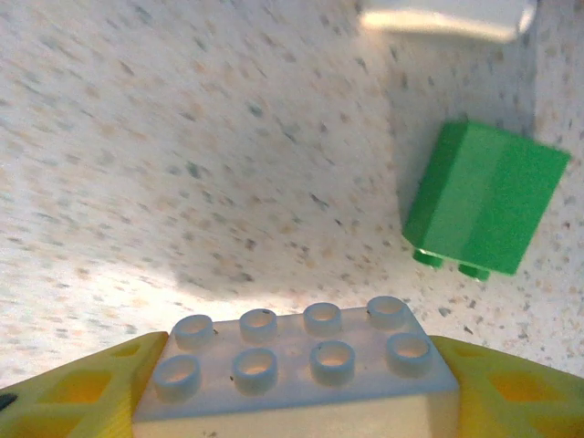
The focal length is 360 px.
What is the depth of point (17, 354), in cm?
12.5
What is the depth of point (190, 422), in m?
0.07
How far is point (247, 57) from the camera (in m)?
0.10
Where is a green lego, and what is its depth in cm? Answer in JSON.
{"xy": [489, 182], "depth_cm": 9.8}
